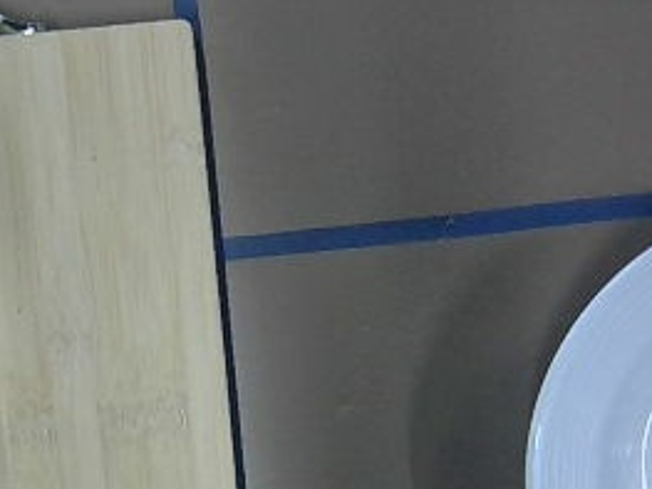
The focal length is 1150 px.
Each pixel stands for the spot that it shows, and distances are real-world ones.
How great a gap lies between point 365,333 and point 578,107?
128mm

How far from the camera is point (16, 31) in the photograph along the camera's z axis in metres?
0.477

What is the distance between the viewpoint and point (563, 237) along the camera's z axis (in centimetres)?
50.2

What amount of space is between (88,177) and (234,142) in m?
0.063

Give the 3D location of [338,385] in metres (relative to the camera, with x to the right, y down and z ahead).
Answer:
(0.005, 0.061, 0.495)

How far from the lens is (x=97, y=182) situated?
18.80 inches

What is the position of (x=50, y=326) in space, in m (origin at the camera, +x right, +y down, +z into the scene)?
(-0.116, 0.034, 0.478)

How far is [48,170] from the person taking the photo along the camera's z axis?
1.561 feet

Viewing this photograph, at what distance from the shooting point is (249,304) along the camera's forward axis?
491mm

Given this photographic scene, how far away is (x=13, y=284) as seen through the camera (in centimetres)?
47.6

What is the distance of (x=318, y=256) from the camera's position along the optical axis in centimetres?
49.2

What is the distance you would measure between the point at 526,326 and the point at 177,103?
0.175 m

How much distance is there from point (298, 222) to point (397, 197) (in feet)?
0.140

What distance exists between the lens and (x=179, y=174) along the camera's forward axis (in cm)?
48.0

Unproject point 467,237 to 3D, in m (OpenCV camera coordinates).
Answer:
(0.059, -0.003, 0.498)

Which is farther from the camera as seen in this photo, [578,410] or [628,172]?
[628,172]

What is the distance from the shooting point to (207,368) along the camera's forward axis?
1.584 ft

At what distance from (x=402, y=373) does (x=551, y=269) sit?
0.076 metres

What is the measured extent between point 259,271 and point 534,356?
12.3 cm
